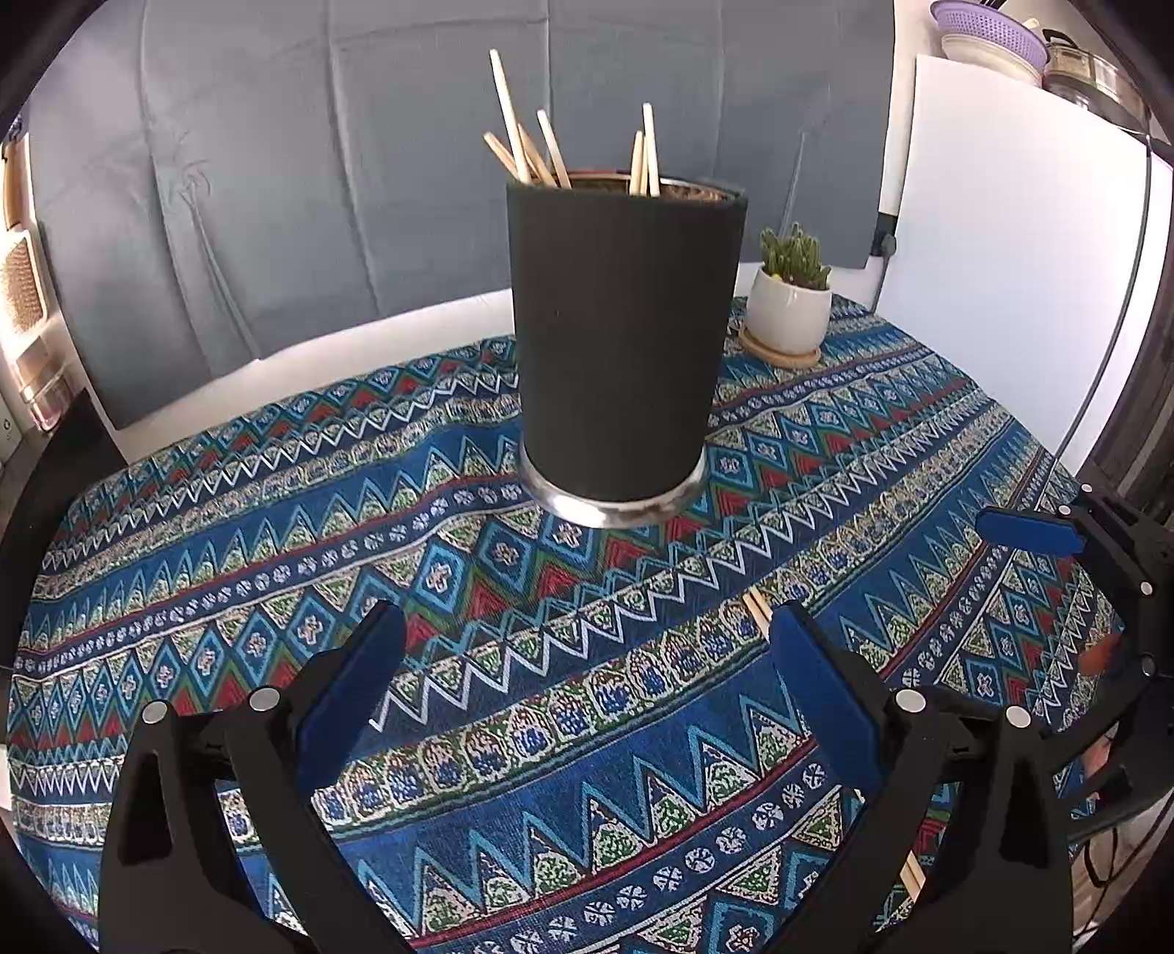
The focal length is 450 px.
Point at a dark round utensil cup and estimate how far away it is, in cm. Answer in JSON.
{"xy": [621, 282], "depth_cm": 15.5}
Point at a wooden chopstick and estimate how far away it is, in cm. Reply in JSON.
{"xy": [511, 124], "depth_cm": 14.9}
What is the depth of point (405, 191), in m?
0.342
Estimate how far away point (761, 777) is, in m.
0.140
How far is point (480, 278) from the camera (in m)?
0.439
